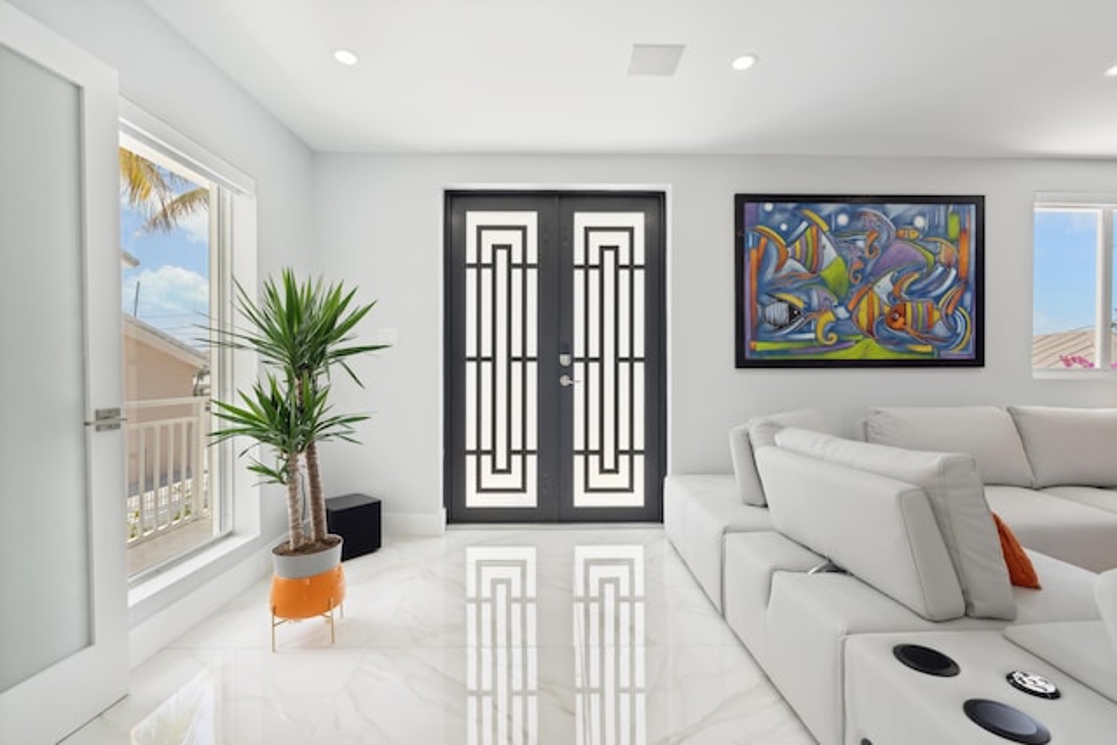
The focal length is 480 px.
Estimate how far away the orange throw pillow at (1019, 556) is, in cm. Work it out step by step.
Opposite edges: (996, 513), (1023, 588)
Real size ≈ 25.8 cm
Size in pixels = √((1023 − 996)² + (588 − 513)²) = 80 px
Depth = focal length × real size ÷ size in pixels = 480 × 25.8 ÷ 80 = 154.8 cm
